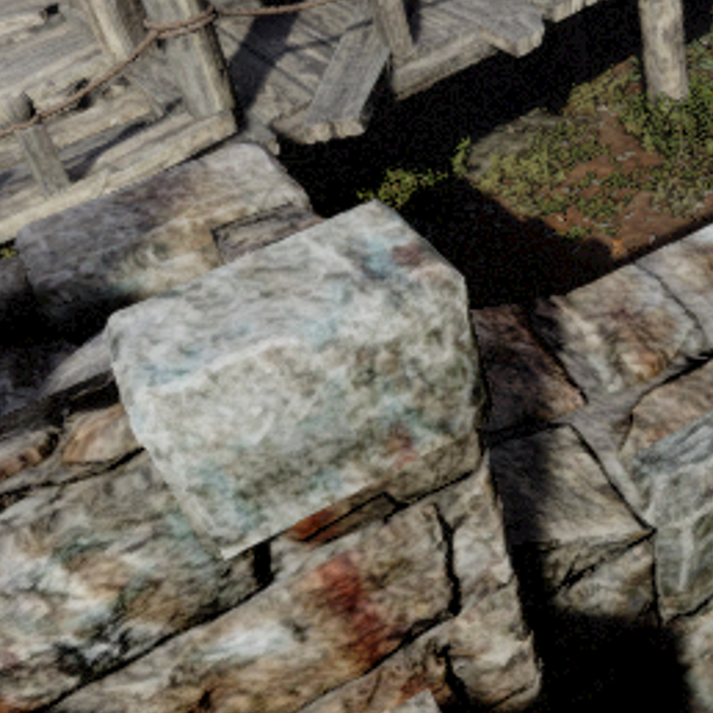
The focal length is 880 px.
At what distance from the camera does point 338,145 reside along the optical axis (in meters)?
9.88

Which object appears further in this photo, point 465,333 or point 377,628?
point 377,628

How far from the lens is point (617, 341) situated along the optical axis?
8.65 ft

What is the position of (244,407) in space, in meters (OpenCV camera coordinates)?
(-0.13, 0.06, 1.17)

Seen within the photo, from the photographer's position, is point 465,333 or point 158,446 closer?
point 158,446

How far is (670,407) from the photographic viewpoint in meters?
2.48

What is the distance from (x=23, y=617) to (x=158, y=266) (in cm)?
99

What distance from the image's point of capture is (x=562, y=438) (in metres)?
2.42

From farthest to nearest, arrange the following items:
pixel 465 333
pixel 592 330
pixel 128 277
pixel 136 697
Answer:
pixel 592 330, pixel 128 277, pixel 136 697, pixel 465 333

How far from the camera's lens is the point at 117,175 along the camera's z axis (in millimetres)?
6624

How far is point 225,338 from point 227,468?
0.17 metres

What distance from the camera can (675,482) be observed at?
2.30 m

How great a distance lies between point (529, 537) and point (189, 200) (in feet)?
3.79

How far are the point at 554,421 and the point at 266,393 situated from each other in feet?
4.75

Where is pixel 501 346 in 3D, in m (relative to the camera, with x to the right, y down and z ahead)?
(0.44, -0.03, 2.58)

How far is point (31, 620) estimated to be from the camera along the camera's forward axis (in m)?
1.26

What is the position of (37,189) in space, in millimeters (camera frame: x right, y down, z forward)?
(-2272, -1241, 6837)

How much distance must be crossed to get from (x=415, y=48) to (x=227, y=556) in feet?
22.0

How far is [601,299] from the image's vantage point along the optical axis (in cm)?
273

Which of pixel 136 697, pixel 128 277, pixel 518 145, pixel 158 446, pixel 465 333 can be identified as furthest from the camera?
pixel 518 145

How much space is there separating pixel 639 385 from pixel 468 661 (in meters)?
1.14

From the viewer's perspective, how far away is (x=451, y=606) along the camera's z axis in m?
1.62

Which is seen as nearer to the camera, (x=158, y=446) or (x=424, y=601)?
(x=158, y=446)
